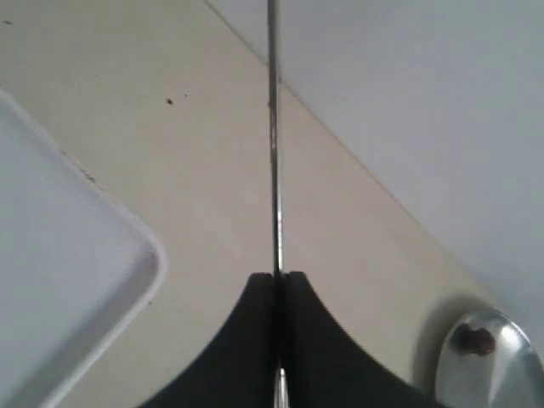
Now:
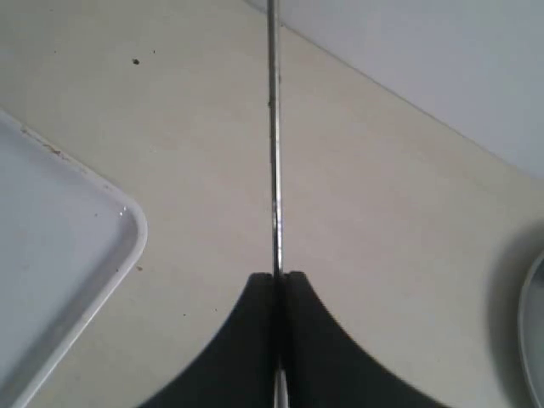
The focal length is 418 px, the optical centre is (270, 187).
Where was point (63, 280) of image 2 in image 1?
[83, 307]
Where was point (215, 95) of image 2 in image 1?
[231, 149]
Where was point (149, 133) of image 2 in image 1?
[172, 173]
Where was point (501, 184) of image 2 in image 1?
[431, 264]
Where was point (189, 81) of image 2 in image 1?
[211, 131]
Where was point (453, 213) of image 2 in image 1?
[398, 284]
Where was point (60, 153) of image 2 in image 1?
[95, 181]
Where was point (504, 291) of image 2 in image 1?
[426, 353]
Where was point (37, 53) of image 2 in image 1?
[77, 75]
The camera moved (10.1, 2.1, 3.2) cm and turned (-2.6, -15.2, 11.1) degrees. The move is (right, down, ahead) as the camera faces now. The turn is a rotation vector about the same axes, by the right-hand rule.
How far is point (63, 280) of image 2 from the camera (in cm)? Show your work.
In image 1: (83, 307)
Lens distortion: small
Corrected for the turn = (83, 307) rotated by (2.6, 15.2, -11.1) degrees = (227, 300)
Disparity in x = 227 − 63 = 164 px
Pixels from centre = 227 − 270 = -43 px
Depth = (focal length × move right − pixels from centre × move ahead) ÷ disparity = (418 × 10.1 − (-43) × 3.2) ÷ 164 = (4221.8 − (-137.6)) ÷ 164 = 4359.4 ÷ 164 = 26.6 cm
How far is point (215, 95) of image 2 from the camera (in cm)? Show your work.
In image 1: (231, 149)
Lens distortion: small
Corrected for the turn = (231, 149) rotated by (2.6, 15.2, -11.1) degrees = (334, 127)
Disparity in x = 334 − 215 = 119 px
Pixels from centre = 334 − 270 = 64 px
Depth = (focal length × move right − pixels from centre × move ahead) ÷ disparity = (418 × 10.1 − 64 × 3.2) ÷ 119 = (4221.8 − 204.8) ÷ 119 = 4017 ÷ 119 = 33.8 cm
